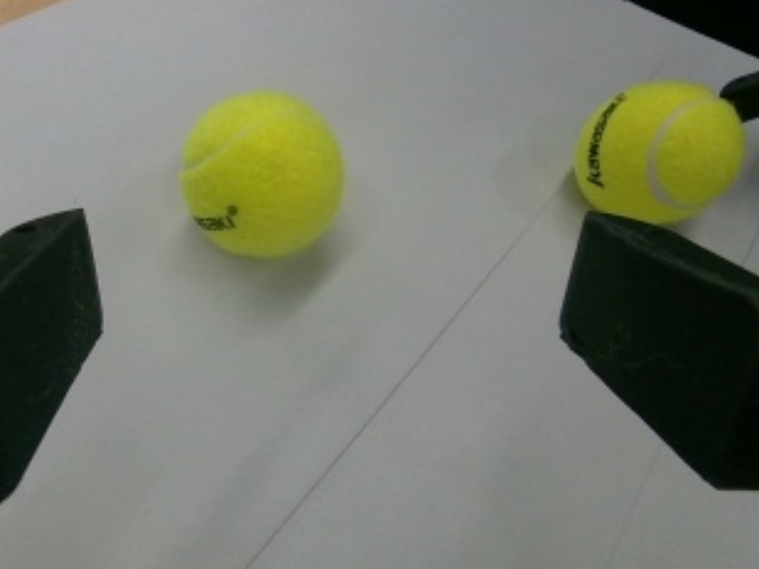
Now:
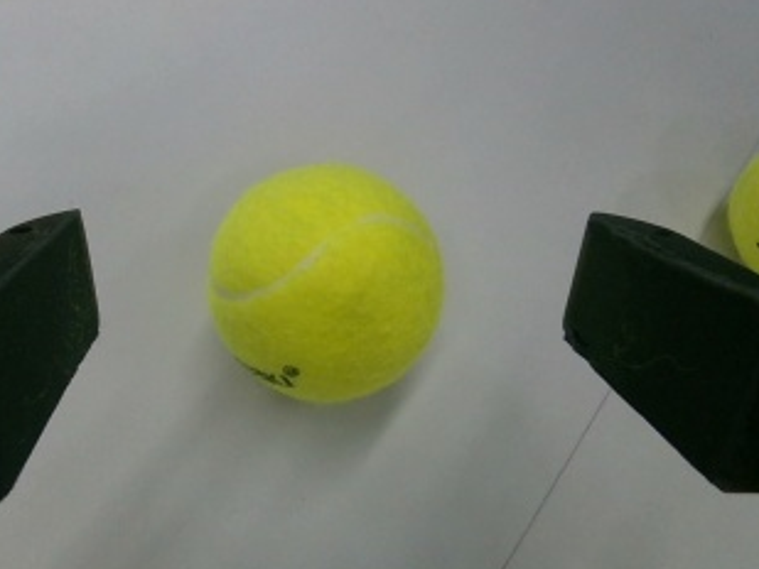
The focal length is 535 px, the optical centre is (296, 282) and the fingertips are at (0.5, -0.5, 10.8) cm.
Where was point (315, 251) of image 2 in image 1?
[247, 125]
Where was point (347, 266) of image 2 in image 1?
[268, 133]
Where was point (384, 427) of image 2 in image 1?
[310, 295]
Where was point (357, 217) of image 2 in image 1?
[276, 107]
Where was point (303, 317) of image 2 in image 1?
[239, 166]
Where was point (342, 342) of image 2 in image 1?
[265, 182]
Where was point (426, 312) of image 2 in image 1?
[324, 173]
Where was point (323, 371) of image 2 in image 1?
[253, 207]
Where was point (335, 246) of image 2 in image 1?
[260, 122]
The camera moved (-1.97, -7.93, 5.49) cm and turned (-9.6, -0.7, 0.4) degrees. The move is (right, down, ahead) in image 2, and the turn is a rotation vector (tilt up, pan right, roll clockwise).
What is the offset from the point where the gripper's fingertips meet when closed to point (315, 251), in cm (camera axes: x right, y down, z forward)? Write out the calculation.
Match in image 1: (247, 125)
Lens distortion: small
Without the rotation = (247, 125) rotated by (9.6, 0.7, -0.4) degrees = (249, 22)
Shift in y = 22 - 251 = -229 px
Pixels from centre = 22 - 282 = -260 px
Depth = (focal length * move down - pixels from centre * move ahead) / shift = (535 * (-7.93) - (-260) * 5.49) / (-229) = (-4242.55 - (-1427.4)) / (-229) = -2815.15 / (-229) = 12.3 cm
Right of the camera = (x - centre x) * depth / focal length = (315 - 296) * 12.3 / 535 = 0.4 cm
Down from the camera = (y - centre y) * depth / focal length = (251 - 282) * 12.3 / 535 = -0.7 cm
From the fingertips = (right, down, depth) - fingertips = (0.4, -0.7, 12.3) - (0.5, -0.5, 10.8) = (-0.1, -0.2, 1.5) cm
If I closed now, would that point be between the fingertips? no
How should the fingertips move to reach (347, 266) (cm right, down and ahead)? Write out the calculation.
Match in image 1: (268, 133)
Lens distortion: small
Without the rotation = (268, 133) rotated by (9.6, 0.7, -0.4) degrees = (272, 31)
Shift in y = 31 - 266 = -235 px
Pixels from centre = 31 - 282 = -251 px
Depth = (focal length * move down - pixels from centre * move ahead) / shift = (535 * (-7.93) - (-251) * 5.49) / (-235) = (-4242.55 - (-1377.99)) / (-235) = -2864.56 / (-235) = 12.2 cm
Right of the camera = (x - centre x) * depth / focal length = (347 - 296) * 12.2 / 535 = 1.2 cm
Down from the camera = (y - centre y) * depth / focal length = (266 - 282) * 12.2 / 535 = -0.4 cm
From the fingertips = (right, down, depth) - fingertips = (1.2, -0.4, 12.2) - (0.5, -0.5, 10.8) = (0.7, 0.1, 1.4) cm
If I closed now, would that point be between the fingertips? maybe
